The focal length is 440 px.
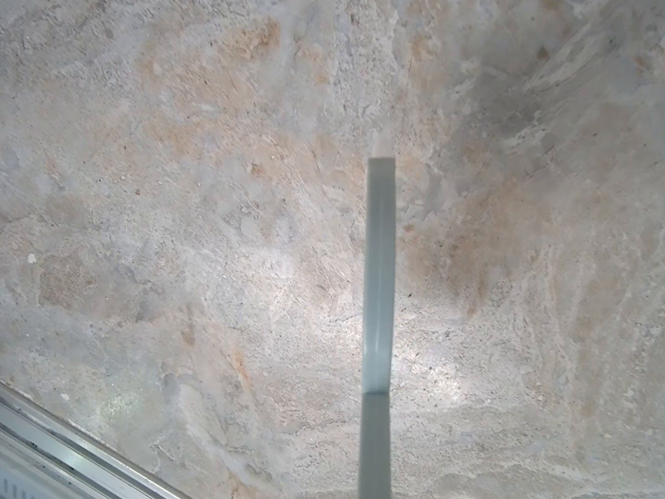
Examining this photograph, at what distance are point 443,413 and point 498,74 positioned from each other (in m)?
0.172

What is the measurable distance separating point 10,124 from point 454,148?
0.292 m

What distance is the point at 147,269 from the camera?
1.006ft

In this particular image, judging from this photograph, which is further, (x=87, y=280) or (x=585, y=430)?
(x=87, y=280)

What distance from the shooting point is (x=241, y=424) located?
30.8 centimetres

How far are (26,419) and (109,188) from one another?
0.237 meters

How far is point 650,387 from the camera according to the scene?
0.208 metres

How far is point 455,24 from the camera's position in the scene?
213 mm

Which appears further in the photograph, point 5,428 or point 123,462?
point 5,428

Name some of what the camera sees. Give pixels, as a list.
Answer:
- pale blue brush (379,305)

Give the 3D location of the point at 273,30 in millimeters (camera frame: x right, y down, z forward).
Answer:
(-29, -101, 244)

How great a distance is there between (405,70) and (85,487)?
41.3cm

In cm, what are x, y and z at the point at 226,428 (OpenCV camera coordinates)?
(-7.8, 12.5, 31.3)

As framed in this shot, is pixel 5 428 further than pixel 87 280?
Yes

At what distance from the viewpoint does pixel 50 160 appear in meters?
0.315

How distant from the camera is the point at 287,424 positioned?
29.3cm

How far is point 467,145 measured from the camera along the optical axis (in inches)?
8.67

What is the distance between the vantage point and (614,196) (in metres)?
0.200
